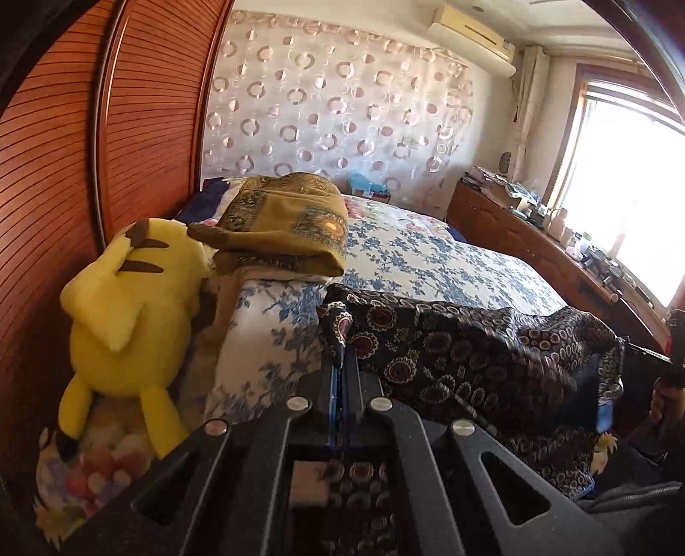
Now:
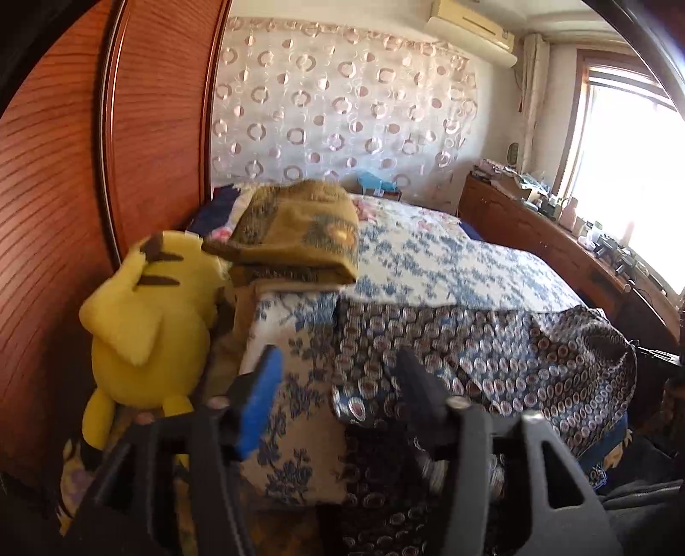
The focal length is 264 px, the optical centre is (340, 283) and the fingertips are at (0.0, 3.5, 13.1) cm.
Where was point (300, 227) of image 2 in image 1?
[288, 217]
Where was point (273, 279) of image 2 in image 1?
[259, 267]
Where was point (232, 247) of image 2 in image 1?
[218, 231]
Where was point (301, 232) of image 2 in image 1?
[289, 221]
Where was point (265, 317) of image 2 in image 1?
[248, 304]
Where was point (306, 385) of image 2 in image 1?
[288, 376]
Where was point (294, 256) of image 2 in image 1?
[281, 244]
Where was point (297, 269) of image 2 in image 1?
[284, 257]
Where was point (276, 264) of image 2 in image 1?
[262, 252]
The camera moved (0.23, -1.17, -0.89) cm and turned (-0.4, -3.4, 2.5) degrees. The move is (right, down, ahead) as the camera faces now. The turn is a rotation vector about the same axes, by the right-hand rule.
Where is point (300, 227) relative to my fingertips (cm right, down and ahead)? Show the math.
Same point in image 1: (288, 217)
Lens distortion: small
With the camera's turn undone = (288, 217) rotated by (0.4, 3.4, -2.5) degrees = (301, 218)
Shift in y = 218 - 227 = -9 px, too small to triangulate
Depth by eye ≈ 34.1 cm
Right of the camera ≈ -5.3 cm
Down from the camera ≈ -7.5 cm
From the fingertips = (right, down, depth) - fingertips = (-5.3, -7.5, 34.1) - (0.0, 3.5, 13.1) = (-5.3, -11.0, 21.0) cm
Between the fingers? no
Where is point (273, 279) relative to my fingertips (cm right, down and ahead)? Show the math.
Same point in image 1: (259, 267)
Lens distortion: too large to triangulate
Depth by eye ≈ 29.7 cm
Right of the camera ≈ -7.7 cm
Down from the camera ≈ -0.5 cm
From the fingertips = (right, down, depth) - fingertips = (-7.7, -0.5, 29.7) - (0.0, 3.5, 13.1) = (-7.7, -4.0, 16.6) cm
Between the fingers? no
